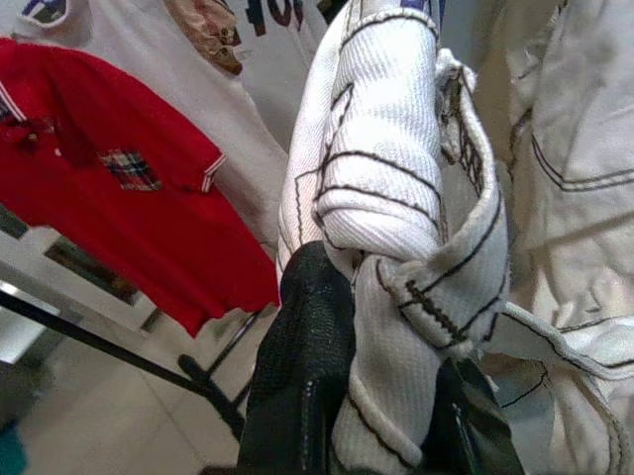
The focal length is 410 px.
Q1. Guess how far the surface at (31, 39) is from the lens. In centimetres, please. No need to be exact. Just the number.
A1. 59

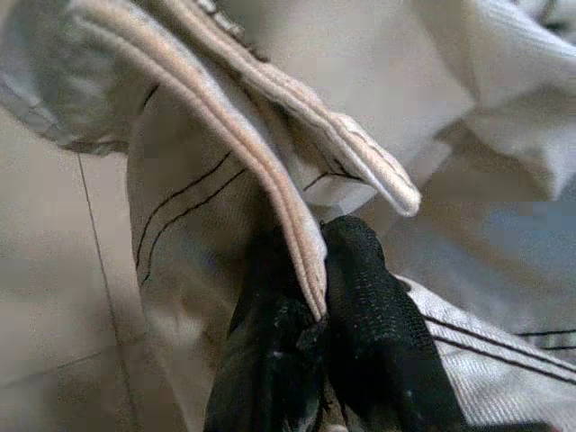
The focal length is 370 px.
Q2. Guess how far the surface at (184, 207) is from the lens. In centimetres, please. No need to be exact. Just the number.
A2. 10

